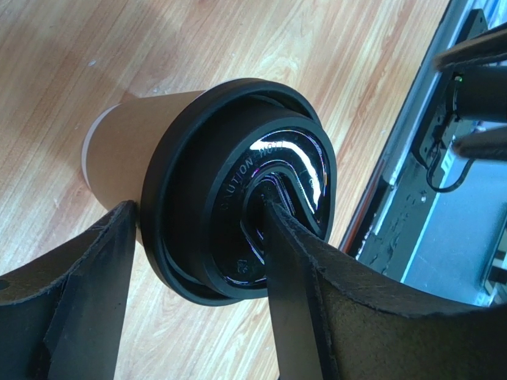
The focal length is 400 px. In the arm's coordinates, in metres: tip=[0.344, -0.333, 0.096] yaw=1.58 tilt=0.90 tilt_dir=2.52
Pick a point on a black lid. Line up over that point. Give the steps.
Black lid: pixel (245, 142)
Going straight down, the gripper lands at: (198, 214)
Offset right in the image ≈ 0.001 m
Offset up in the image ≈ 0.030 m
Image right, in the arm's axes = (cos(yaw), sin(yaw)) = (cos(1.58), sin(1.58)) = (-0.009, 1.000)
Image up, in the arm's axes = (-sin(yaw), cos(yaw)) = (-1.000, -0.009)
Move = offset right × image right + offset up × image up = 0.001 × (-0.009, 1.000) + 0.030 × (-1.000, -0.009) = (-0.030, 0.001) m
Target = tip + move = (0.344, -0.333) + (-0.030, 0.001) = (0.314, -0.332) m
Length of the move = √((-0.030)² + 0.001²) = 0.030 m
Lined up to begin with (within 0.02 m)? 0.030 ≥ 0.02, so no
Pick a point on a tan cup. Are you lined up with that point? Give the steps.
Tan cup: pixel (125, 133)
Going straight down, the gripper lands at: (198, 214)
Offset right in the image ≈ -0.012 m
Offset up in the image ≈ 0.028 m
Image right, in the arm's axes = (cos(yaw), sin(yaw)) = (cos(1.58), sin(1.58)) = (-0.009, 1.000)
Image up, in the arm's axes = (-sin(yaw), cos(yaw)) = (-1.000, -0.009)
Move = offset right × image right + offset up × image up = -0.012 × (-0.009, 1.000) + 0.028 × (-1.000, -0.009) = (-0.028, -0.012) m
Target = tip + move = (0.344, -0.333) + (-0.028, -0.012) = (0.316, -0.345) m
Length of the move = √((-0.028)² + (-0.012)²) = 0.030 m
Lined up (within 0.02 m)? 0.030 ≥ 0.02, so no
